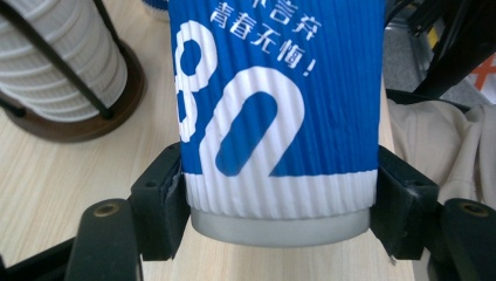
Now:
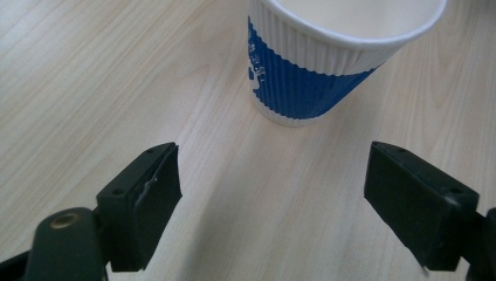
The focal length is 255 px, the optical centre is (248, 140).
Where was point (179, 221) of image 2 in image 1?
out of view
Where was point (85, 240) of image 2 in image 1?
on the gripper
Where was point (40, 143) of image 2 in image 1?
out of view
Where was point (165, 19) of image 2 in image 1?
[37, 232]
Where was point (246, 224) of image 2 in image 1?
out of view
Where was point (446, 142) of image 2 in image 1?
[342, 253]
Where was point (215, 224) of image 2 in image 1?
out of view
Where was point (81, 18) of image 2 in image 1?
out of view
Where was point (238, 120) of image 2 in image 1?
out of view
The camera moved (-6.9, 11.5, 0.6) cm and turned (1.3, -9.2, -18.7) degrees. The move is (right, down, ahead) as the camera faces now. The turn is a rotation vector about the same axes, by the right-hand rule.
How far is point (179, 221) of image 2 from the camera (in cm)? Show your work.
Match in image 1: out of view, so can't triangulate
Depth ≈ 14.5 cm
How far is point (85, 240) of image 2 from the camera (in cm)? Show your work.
Match in image 1: it moves with the camera, so can't triangulate
Depth ≈ 5.5 cm
